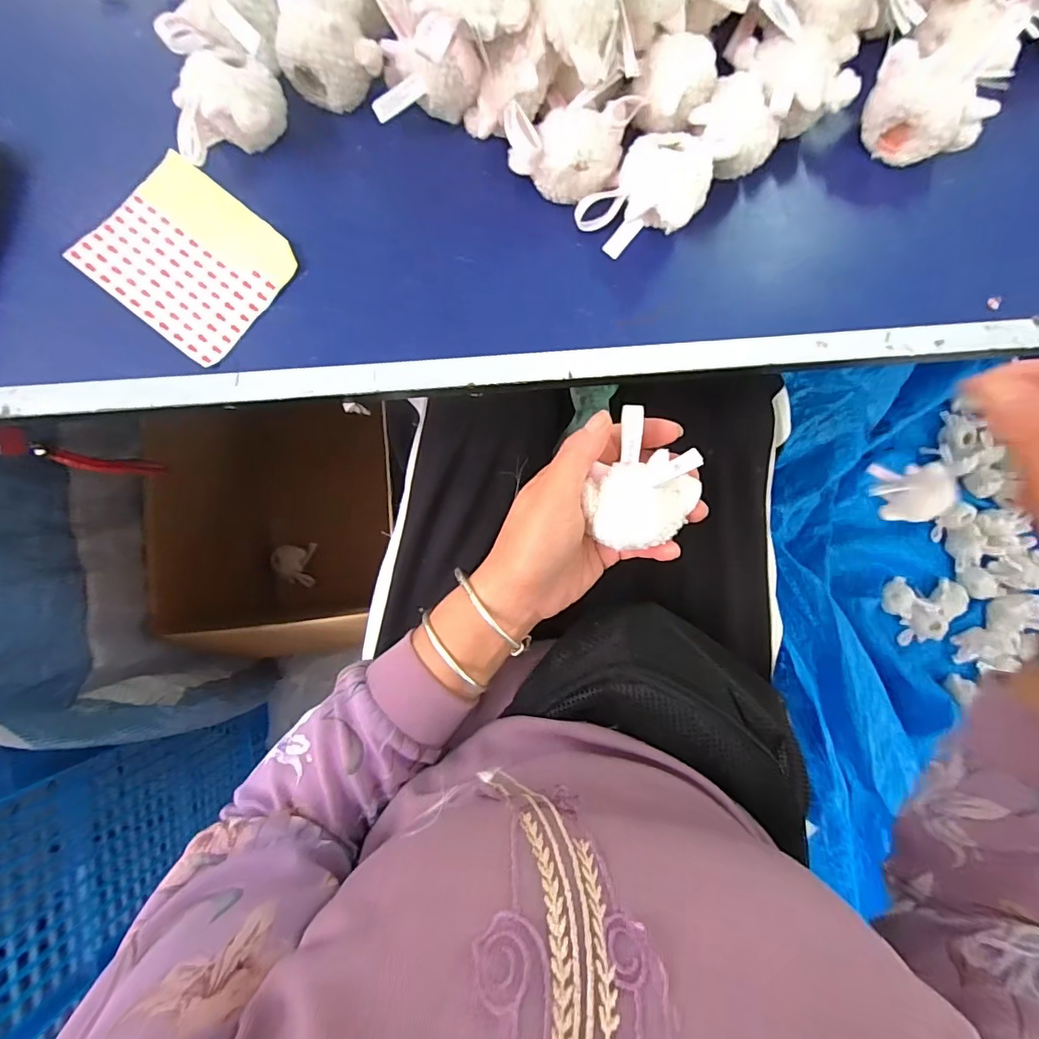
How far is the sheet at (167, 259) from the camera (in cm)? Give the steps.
Endpoints: (121, 203), (262, 315)
True span ≈ 11.9 cm
Span in the image = √((262 - 121)² + (315 - 203)²) = 180 px
Focal length ≈ 500 px
Distance = focal length · true span / span in the image = 500 · 11.9 / 180 = 33.1 cm
